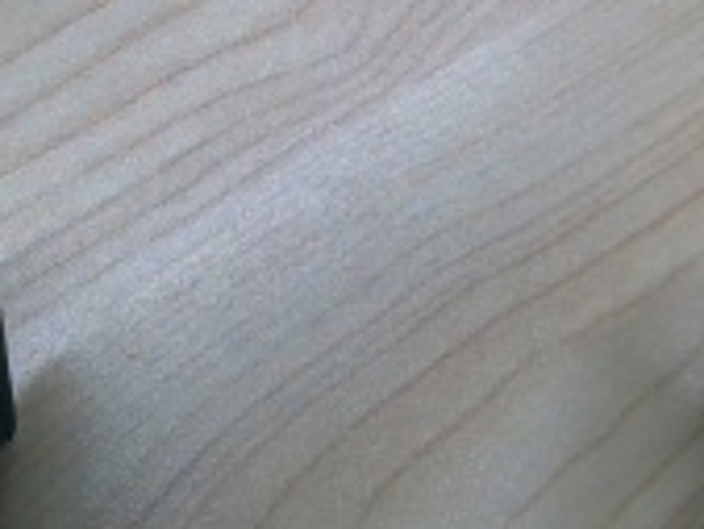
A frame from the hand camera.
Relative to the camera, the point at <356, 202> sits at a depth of 5 inches.
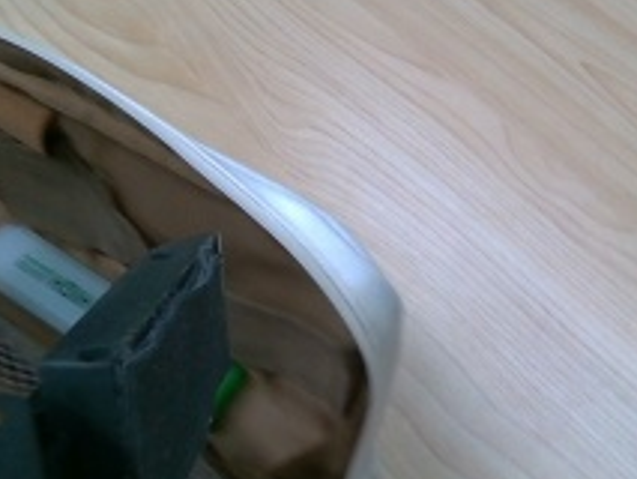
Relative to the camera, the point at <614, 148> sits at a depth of 11 inches.
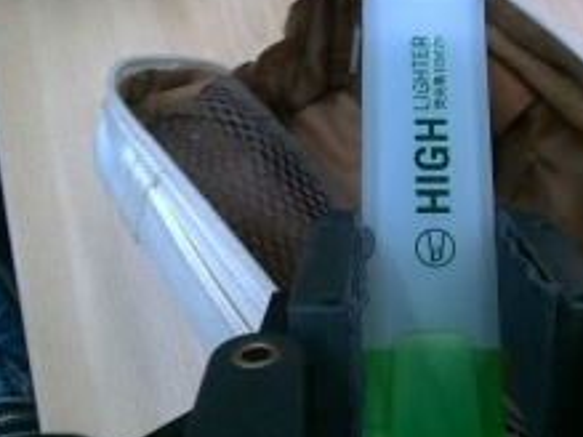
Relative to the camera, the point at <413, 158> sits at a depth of 4 inches.
